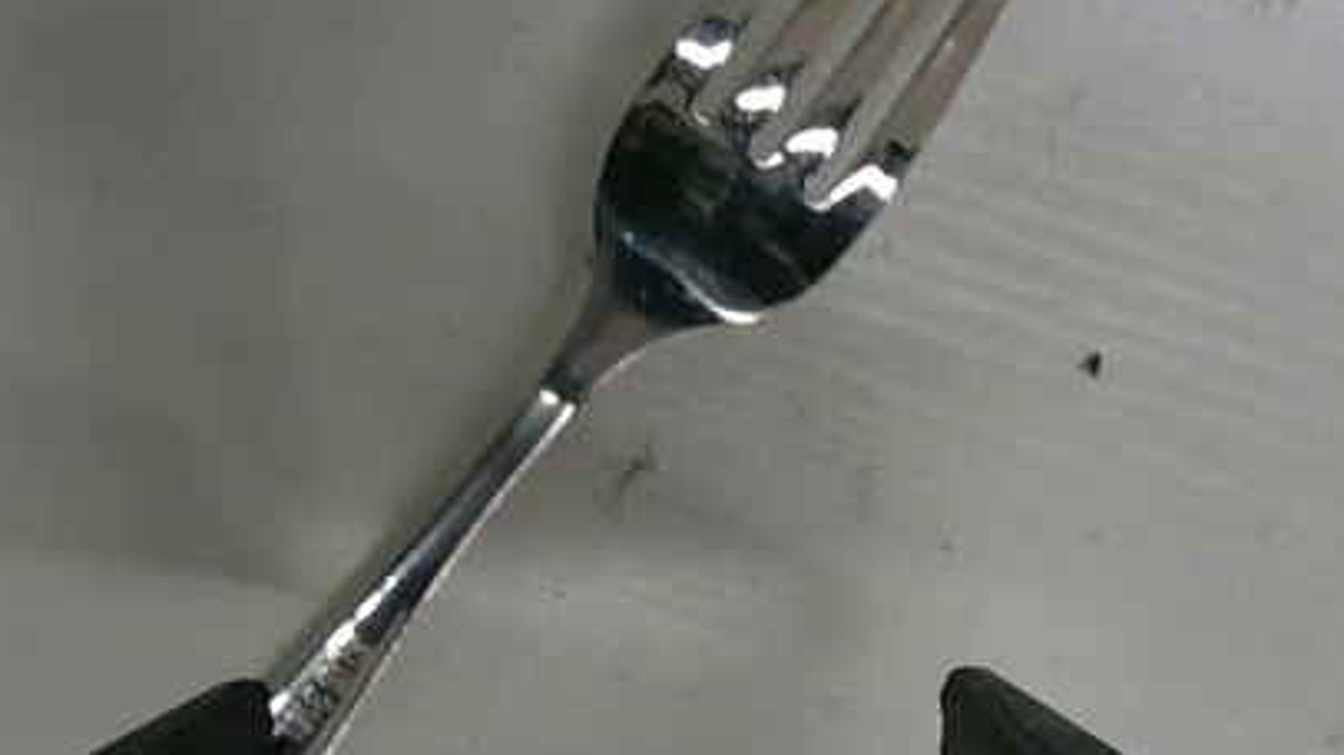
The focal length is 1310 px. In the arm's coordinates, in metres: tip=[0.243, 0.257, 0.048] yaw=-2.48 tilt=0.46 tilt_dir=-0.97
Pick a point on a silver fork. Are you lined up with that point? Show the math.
Silver fork: pixel (729, 200)
Spot straight below the gripper: (606, 607)
Error right in the image ≈ 0.015 m
Error up in the image ≈ 0.053 m
Image right, in the arm's axes = (cos(yaw), sin(yaw)) = (cos(-2.48), sin(-2.48)) = (-0.789, -0.614)
Image up, in the arm's axes = (-sin(yaw), cos(yaw)) = (0.614, -0.789)
Move = error right × image right + error up × image up = 0.015 × (-0.789, -0.614) + 0.053 × (0.614, -0.789) = (0.021, -0.051) m
Target = tip + move = (0.243, 0.257) + (0.021, -0.051) = (0.264, 0.206) m
Distance to move = √(0.021² + (-0.051)²) = 0.055 m
Lined up (within 0.02 m)? 0.055 ≥ 0.02, so no
